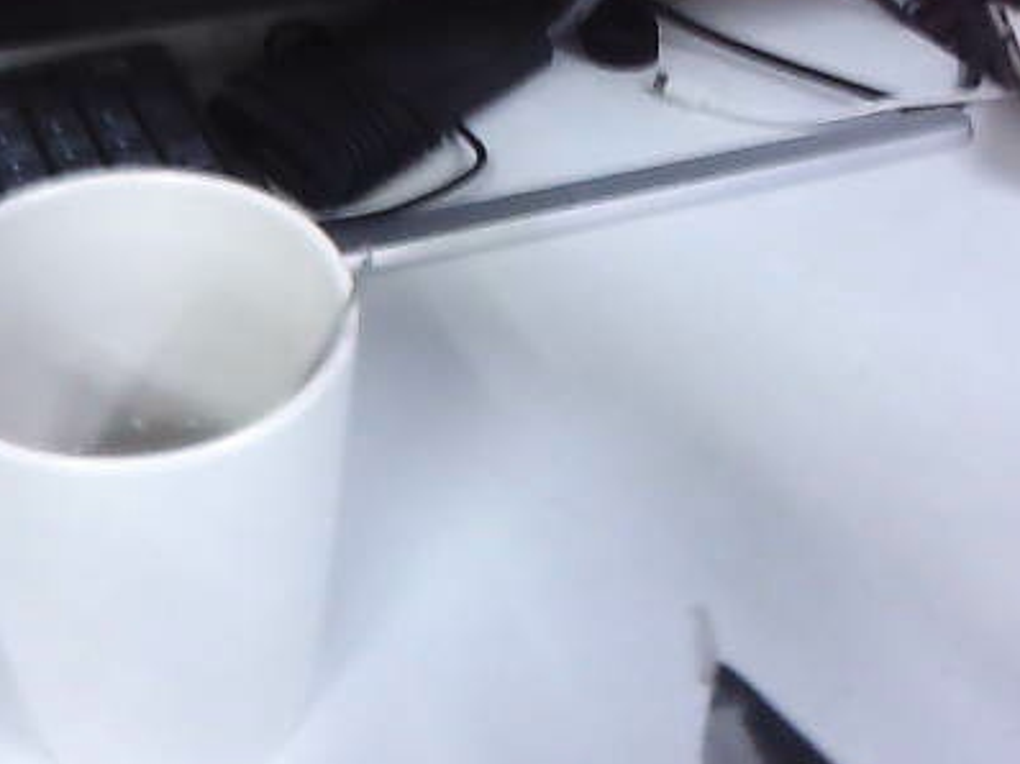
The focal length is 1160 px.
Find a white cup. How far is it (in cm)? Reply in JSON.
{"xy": [116, 380], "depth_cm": 27.1}
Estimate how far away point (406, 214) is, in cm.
43.3
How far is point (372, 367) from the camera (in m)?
0.380
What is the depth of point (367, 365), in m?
0.381
